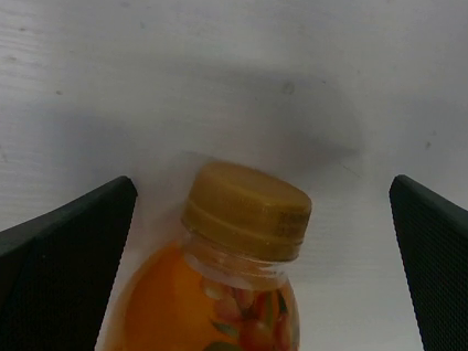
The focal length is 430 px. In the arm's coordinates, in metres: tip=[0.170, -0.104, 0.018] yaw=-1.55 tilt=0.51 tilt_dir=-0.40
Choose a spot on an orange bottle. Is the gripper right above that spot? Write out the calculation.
Orange bottle: pixel (217, 319)
Spot straight below the gripper: (256, 204)
Offset right in the picture ≈ -0.017 m
Offset up in the picture ≈ -0.018 m
Picture right, in the arm's axes = (cos(yaw), sin(yaw)) = (cos(-1.55), sin(-1.55)) = (0.021, -1.000)
Picture up, in the arm's axes = (-sin(yaw), cos(yaw)) = (1.000, 0.021)
Move = offset right · picture right + offset up · picture up = -0.017 · (0.021, -1.000) + (-0.018) · (1.000, 0.021) = (-0.018, 0.017) m
New position = tip + move = (0.170, -0.104) + (-0.018, 0.017) = (0.152, -0.087) m
Distance to move = √((-0.018)² + 0.017²) = 0.025 m
Lined up (within 0.02 m)? 0.025 ≥ 0.02, so no
